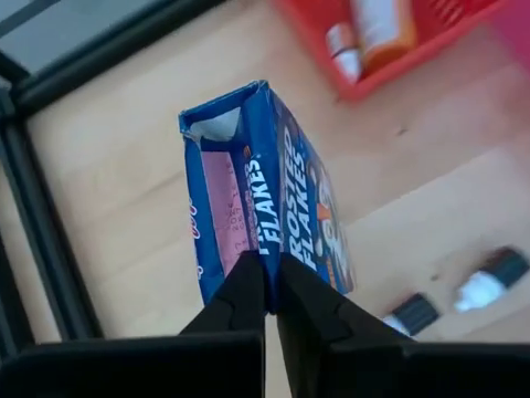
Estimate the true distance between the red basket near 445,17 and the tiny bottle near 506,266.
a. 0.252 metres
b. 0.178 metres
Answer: b.
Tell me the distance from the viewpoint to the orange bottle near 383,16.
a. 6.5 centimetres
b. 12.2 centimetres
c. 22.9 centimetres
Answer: c.
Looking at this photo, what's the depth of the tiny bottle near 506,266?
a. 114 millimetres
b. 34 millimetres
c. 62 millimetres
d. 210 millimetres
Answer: d.
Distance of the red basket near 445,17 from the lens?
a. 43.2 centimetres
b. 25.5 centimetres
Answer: b.
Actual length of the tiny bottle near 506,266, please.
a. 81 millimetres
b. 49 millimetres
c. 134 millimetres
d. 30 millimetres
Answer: b.
